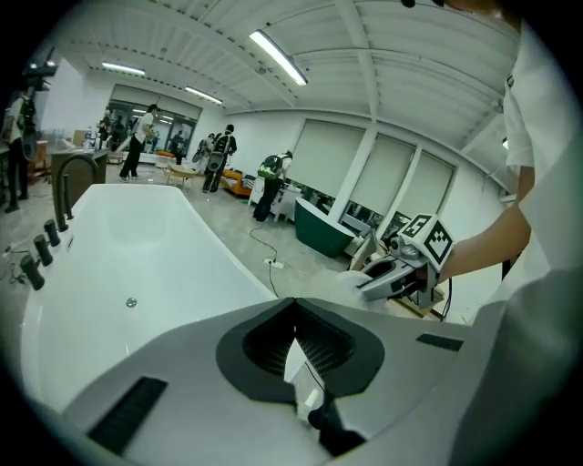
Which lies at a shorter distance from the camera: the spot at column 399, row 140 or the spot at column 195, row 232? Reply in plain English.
Measured from the camera, the closer of the spot at column 399, row 140 and the spot at column 195, row 232 is the spot at column 195, row 232.
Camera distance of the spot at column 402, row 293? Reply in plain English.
The estimated depth of the spot at column 402, row 293 from the camera is 0.18 m.
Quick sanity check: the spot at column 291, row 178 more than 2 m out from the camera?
Yes.
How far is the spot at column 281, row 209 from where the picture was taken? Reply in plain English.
The estimated depth of the spot at column 281, row 209 from the camera is 3.01 m.
